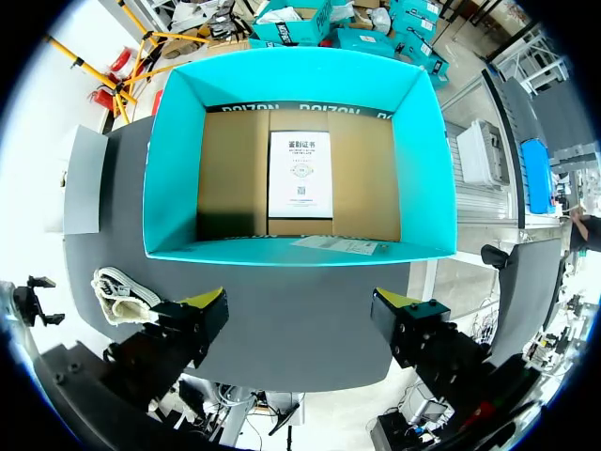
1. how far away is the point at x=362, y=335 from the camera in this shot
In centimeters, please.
35.5cm
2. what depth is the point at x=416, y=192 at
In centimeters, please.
29.0cm
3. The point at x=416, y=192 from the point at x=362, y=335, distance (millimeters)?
304mm
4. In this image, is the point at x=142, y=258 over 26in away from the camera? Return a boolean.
false
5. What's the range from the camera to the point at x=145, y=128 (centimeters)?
34.1cm
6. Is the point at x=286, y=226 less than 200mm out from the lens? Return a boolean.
false
